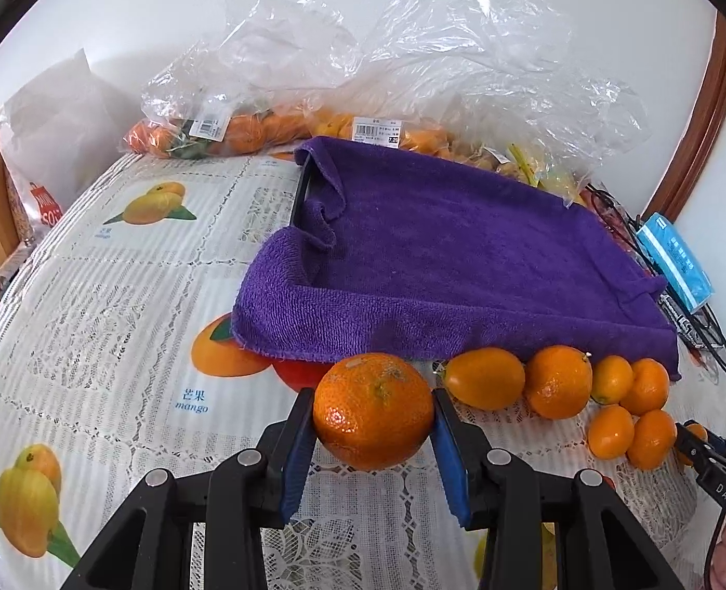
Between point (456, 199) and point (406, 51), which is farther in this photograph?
point (456, 199)

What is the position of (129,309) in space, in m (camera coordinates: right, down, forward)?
(-0.137, 0.006, 0.151)

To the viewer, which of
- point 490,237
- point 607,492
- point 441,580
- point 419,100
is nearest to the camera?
point 607,492

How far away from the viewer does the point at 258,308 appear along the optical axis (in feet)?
0.471

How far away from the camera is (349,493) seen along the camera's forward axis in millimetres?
113

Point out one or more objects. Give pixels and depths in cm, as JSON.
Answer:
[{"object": "large mandarin", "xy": [373, 409], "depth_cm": 9.0}, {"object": "purple towel", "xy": [456, 261], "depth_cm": 23.0}]

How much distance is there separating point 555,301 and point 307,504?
0.741 ft

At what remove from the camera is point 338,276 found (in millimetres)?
193

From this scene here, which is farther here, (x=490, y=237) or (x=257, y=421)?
(x=490, y=237)

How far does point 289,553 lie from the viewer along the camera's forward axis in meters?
0.091

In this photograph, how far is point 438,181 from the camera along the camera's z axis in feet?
0.984

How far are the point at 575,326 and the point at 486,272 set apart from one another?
0.084 metres

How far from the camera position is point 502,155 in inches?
14.06

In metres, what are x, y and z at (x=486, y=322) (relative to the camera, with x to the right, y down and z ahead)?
(0.061, 0.013, 0.149)

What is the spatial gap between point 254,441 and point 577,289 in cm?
28.1

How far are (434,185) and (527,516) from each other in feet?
0.978

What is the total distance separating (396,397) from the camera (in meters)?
0.093

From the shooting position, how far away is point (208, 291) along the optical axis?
17.3cm
